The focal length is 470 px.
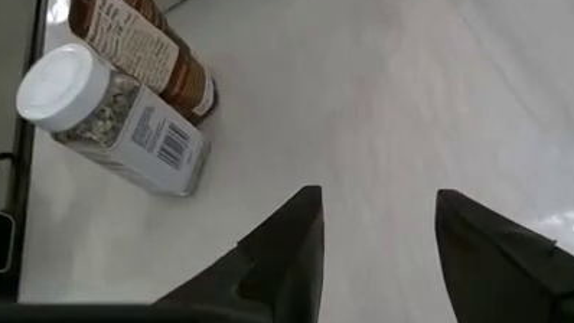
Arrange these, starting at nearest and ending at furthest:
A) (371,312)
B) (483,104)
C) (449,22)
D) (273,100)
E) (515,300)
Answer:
1. (515,300)
2. (371,312)
3. (483,104)
4. (449,22)
5. (273,100)

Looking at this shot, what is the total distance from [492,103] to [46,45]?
0.405m

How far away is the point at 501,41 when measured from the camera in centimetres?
26.9

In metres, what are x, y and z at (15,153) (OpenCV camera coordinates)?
(-0.220, -0.008, 0.404)

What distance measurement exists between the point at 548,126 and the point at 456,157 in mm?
52

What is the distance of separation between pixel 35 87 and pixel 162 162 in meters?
0.075

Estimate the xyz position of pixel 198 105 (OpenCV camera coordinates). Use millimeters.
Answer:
(-59, -38, 322)

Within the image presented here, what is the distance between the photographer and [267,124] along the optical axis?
12.34 inches

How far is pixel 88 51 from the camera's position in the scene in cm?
23.5

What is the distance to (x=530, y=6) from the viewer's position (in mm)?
271

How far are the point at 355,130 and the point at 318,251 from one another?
19.8 cm

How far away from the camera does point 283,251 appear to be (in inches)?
2.92

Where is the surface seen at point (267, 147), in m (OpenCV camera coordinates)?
(-0.012, -0.009, 0.305)

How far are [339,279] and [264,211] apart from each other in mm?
64

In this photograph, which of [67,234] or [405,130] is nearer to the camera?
[405,130]

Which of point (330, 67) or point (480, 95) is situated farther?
point (330, 67)

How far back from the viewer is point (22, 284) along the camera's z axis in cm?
33.8

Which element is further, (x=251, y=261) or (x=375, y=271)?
(x=375, y=271)

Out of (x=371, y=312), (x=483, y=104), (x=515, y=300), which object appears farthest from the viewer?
(x=483, y=104)

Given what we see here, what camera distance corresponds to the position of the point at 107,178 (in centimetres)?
35.1

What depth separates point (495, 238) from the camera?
0.075 meters

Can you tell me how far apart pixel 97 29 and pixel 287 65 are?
4.99 inches

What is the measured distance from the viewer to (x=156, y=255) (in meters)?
0.305
